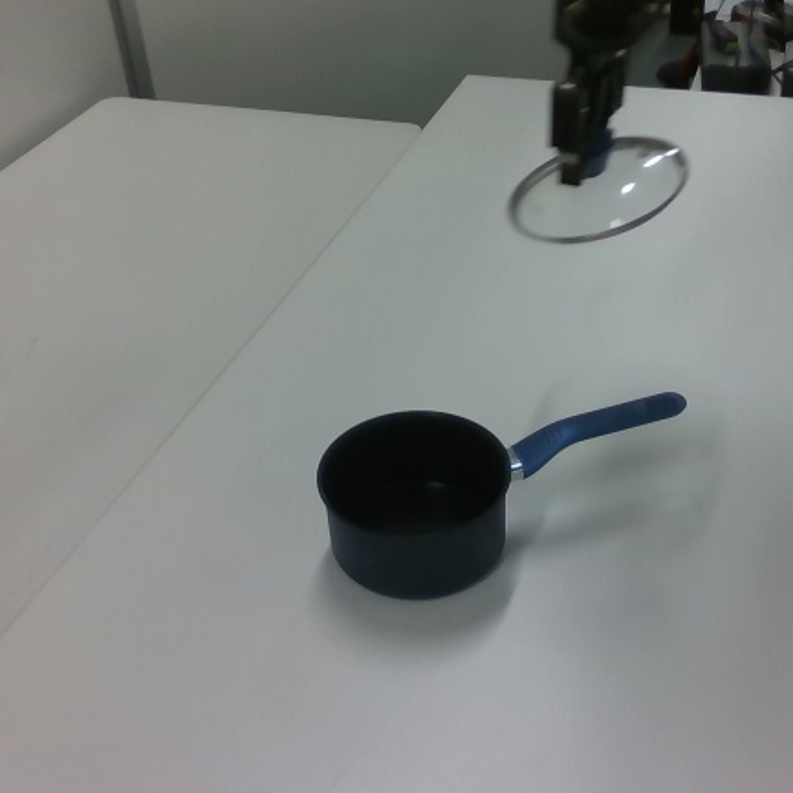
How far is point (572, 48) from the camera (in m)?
0.949
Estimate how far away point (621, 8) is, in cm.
92.2
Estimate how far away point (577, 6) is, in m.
0.929
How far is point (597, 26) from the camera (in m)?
0.929
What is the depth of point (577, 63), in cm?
95.1
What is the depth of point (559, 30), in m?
0.955
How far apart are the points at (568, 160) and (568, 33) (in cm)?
11.0
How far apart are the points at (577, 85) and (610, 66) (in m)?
0.063
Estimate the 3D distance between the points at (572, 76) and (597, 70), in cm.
2.4
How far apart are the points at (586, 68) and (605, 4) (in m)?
0.054
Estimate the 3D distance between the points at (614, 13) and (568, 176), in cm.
14.8
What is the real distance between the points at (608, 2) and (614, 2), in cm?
0.5
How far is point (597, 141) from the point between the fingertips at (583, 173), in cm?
3.5
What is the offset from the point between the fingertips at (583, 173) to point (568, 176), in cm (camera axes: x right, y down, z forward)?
-1.9, 1.0, -3.5
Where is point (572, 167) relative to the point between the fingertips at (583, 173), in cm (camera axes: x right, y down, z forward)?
-1.7, 0.3, -4.3
